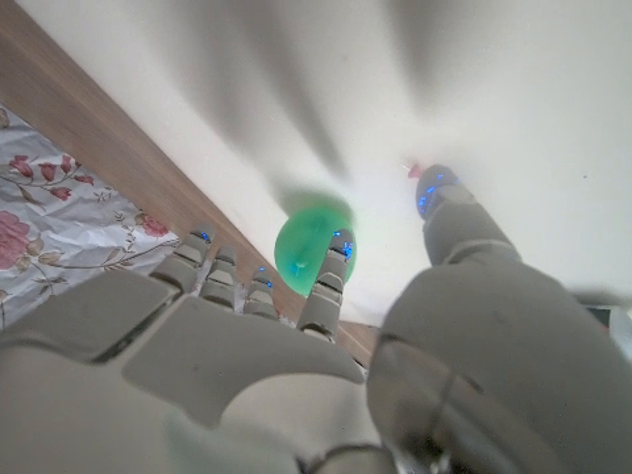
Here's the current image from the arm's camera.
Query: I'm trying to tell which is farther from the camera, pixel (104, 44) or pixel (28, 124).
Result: pixel (28, 124)
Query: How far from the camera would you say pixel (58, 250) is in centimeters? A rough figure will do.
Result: 40 cm
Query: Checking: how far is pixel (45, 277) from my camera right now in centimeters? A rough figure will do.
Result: 39 cm
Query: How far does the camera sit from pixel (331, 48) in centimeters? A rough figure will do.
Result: 15 cm
